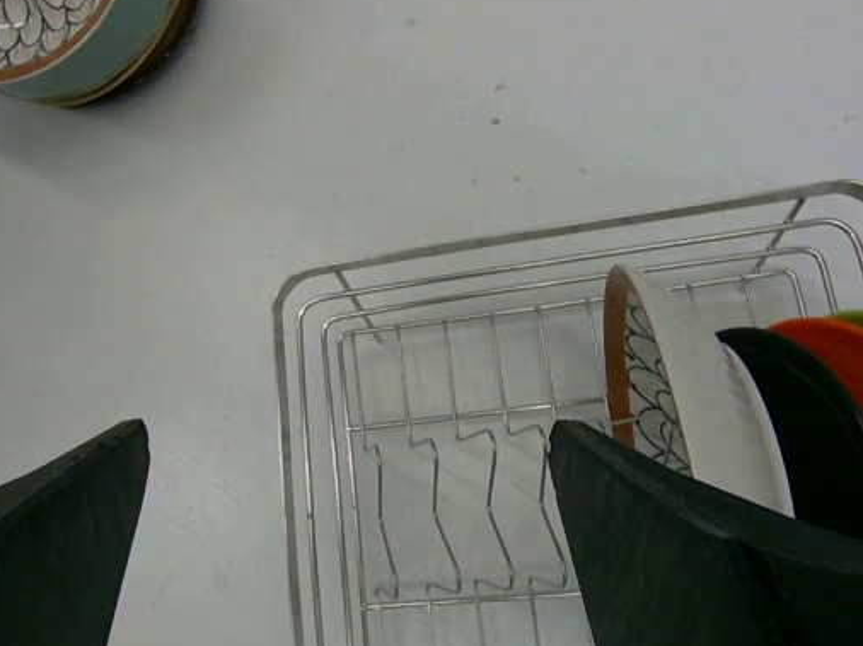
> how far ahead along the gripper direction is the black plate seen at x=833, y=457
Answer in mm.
62 millimeters.
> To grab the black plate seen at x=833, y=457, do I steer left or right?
Right.
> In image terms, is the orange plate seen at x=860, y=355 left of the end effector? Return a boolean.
False
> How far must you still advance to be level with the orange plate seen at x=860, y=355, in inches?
3.9 inches.
